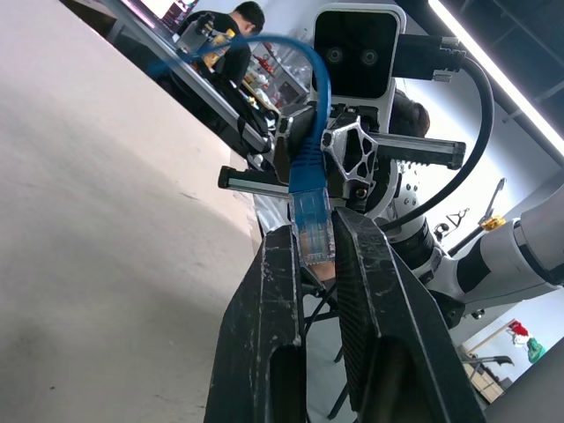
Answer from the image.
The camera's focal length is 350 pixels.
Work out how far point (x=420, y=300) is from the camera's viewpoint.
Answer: 6.3 cm.
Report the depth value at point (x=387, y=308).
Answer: 6.1 cm.
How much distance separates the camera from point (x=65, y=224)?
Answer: 20.2 cm.
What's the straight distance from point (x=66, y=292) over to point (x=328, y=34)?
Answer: 18.0 cm.
